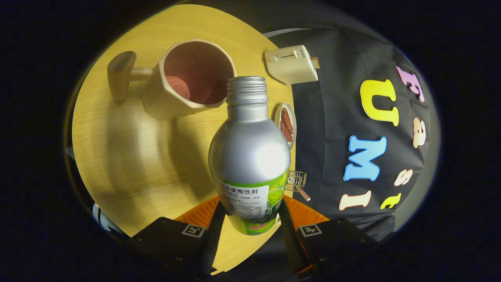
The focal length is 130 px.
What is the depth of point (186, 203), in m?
0.19
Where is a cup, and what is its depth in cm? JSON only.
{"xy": [185, 88], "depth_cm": 18.2}
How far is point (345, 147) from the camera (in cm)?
62.4
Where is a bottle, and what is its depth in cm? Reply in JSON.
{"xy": [249, 152], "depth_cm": 7.7}
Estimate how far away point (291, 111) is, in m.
0.56
